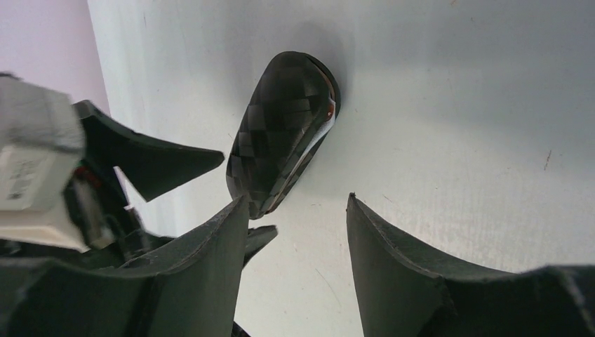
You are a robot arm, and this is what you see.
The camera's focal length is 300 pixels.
Check whether the distance from the camera to the spot at (472, 20) is below 10 inches.

yes

How far back from the lens is the spot at (398, 211), in inches? Tell me briefly.

Around 8.0 inches.

How far does the camera sit from the spot at (540, 177), in inches? Tell me briefly.

Looks like 5.6 inches.

If I'm looking through this camera, how far away is the spot at (523, 215), in inches? Tell me briefly.

Estimated at 6.0 inches.

Is it more than 20 inches from the camera to the spot at (351, 301)?

no

Work out how far the spot at (351, 301) is from the spot at (523, 215). Answer in inches. Tell me briefly.

Somewhere around 6.0 inches.

Estimate the distance that separates the spot at (99, 20) and the spot at (540, 177). Answer in inches. Tell me briefly.

Straight line: 30.1 inches.

